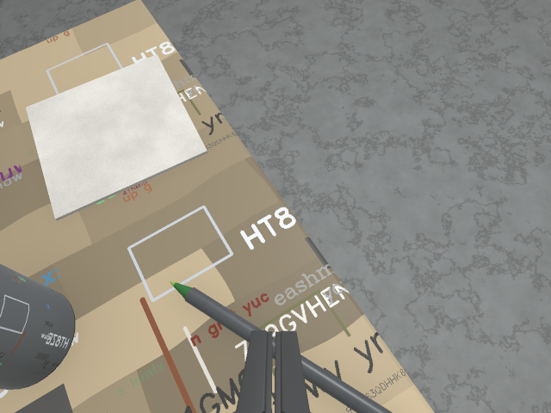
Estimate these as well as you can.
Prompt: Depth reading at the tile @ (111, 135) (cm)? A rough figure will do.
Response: 28 centimetres

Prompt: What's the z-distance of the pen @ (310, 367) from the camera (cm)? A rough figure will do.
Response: 20 centimetres

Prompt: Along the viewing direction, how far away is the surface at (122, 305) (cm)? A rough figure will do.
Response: 23 centimetres

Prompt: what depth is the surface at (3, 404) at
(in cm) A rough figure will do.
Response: 21 centimetres

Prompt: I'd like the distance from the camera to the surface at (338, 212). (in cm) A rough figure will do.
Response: 117 centimetres

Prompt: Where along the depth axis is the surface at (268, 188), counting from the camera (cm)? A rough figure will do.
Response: 25 centimetres

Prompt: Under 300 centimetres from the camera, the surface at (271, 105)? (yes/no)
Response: yes

